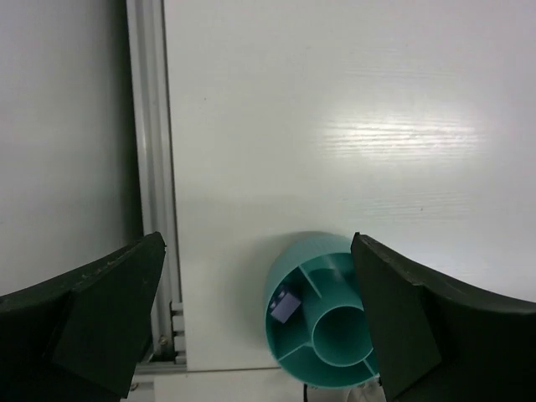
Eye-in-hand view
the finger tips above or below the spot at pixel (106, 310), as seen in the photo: Above.
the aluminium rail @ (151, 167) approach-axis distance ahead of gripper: 0.215 m.
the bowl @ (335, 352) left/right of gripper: Right.
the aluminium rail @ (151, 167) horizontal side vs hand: Left.
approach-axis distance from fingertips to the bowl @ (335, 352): 0.010 m.
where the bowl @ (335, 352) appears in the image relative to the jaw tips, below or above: Below.
